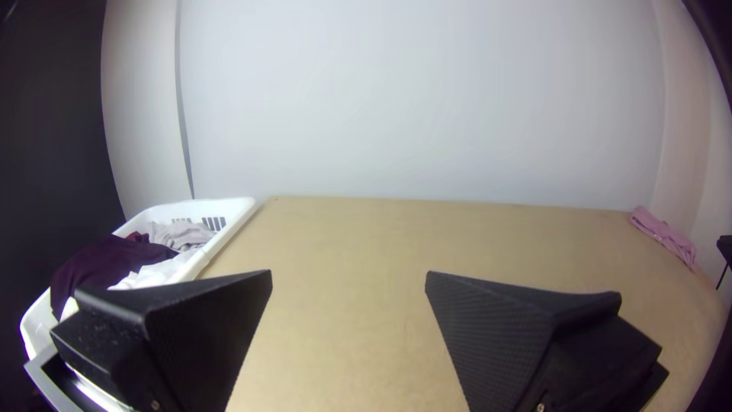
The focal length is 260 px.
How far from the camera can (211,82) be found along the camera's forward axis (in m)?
0.644

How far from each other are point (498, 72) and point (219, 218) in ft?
2.565

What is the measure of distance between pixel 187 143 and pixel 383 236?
0.715m

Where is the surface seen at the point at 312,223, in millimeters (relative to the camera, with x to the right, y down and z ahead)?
(-66, 23, 489)

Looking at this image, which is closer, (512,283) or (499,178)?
(512,283)

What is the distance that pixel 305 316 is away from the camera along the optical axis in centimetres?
27.9

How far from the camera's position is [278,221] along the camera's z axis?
49.6cm

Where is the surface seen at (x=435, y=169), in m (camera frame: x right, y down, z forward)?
(0.227, -0.107, 0.653)

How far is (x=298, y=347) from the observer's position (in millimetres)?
239

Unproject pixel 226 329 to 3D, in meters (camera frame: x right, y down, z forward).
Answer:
(-0.037, 0.036, 0.069)

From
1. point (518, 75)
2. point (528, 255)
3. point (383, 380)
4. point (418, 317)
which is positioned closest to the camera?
point (383, 380)

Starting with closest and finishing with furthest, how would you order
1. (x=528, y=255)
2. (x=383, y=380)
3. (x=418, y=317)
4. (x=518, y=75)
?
(x=383, y=380), (x=418, y=317), (x=528, y=255), (x=518, y=75)

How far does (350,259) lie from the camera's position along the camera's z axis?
0.381 m

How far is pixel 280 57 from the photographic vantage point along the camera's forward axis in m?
0.592

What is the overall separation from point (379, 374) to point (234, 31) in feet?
2.727

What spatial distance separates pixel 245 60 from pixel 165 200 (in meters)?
0.628

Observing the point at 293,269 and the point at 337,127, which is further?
the point at 337,127

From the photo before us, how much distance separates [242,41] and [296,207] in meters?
0.502

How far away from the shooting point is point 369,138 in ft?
2.127

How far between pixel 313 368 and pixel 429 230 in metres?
0.315

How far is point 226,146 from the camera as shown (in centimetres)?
72.1

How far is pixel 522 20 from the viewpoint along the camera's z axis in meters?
0.443

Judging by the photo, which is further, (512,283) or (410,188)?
(410,188)
